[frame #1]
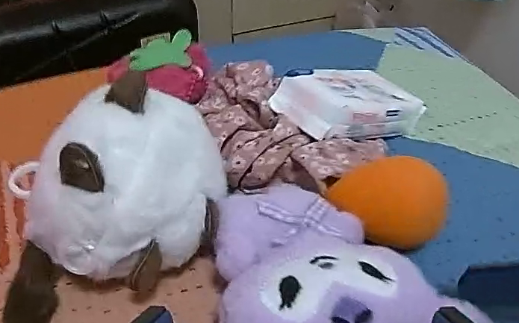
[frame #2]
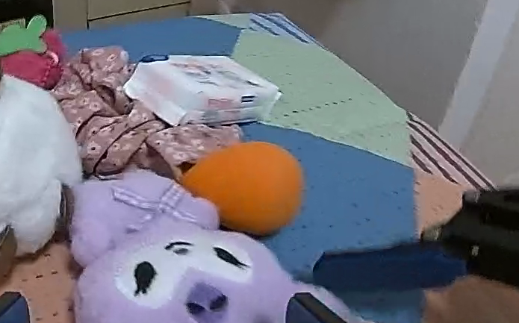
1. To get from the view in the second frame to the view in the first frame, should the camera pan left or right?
Left
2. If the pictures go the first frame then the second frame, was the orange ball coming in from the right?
Yes
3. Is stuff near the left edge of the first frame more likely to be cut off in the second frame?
Yes
